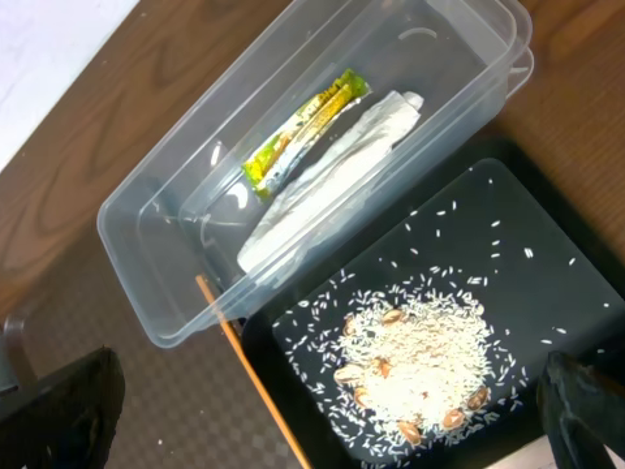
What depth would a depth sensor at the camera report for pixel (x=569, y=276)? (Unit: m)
0.30
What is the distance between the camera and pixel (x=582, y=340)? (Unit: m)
0.29
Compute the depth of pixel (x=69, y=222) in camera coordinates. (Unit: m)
0.50
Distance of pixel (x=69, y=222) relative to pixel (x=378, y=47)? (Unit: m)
0.40
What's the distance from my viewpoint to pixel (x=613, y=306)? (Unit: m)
0.29
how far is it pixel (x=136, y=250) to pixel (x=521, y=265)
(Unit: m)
0.30
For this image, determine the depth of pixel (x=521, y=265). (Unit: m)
0.31
